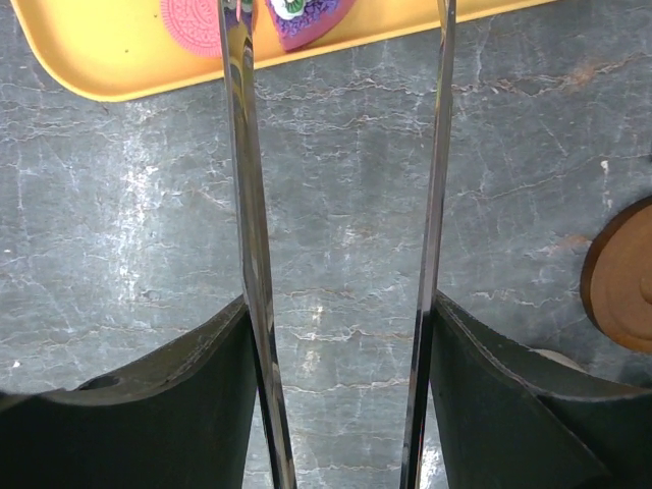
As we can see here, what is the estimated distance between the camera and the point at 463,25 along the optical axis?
0.233 m

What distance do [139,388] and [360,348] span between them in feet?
0.745

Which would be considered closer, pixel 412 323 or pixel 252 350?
pixel 252 350

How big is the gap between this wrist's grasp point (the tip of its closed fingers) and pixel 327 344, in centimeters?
14.3

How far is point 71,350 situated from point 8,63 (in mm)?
165

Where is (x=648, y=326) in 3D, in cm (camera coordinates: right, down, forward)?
(21.7, 5.5, 28.2)

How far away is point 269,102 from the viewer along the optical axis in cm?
24.1

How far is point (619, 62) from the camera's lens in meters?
0.242

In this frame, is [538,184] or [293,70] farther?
[538,184]

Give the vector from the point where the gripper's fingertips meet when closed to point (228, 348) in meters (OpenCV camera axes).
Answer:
(-0.028, 0.006, -0.045)

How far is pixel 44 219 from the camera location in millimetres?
253

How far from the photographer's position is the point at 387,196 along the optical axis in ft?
0.847

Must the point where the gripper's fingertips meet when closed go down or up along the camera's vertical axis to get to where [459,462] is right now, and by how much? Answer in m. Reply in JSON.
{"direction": "down", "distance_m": 0.032}

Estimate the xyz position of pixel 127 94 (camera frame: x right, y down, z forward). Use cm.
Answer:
(-9.8, -7.5, 22.2)

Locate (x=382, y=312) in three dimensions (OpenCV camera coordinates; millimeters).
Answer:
(37, 43, 280)

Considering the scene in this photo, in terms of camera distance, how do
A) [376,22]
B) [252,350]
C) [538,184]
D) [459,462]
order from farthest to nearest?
[538,184] > [376,22] > [252,350] > [459,462]

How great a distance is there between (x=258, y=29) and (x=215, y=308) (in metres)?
0.160

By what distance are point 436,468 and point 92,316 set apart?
256mm

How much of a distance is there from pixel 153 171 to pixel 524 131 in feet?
0.699

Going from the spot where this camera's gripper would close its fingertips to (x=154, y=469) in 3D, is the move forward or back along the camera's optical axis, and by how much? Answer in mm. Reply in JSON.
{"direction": "back", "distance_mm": 83}

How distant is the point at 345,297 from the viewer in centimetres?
27.6

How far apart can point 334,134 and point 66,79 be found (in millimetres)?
136

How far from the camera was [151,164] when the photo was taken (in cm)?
24.7

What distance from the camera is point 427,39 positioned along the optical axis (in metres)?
0.235

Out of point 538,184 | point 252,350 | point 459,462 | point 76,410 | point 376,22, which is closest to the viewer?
point 76,410

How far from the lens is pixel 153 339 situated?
0.278 m

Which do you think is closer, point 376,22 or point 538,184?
point 376,22
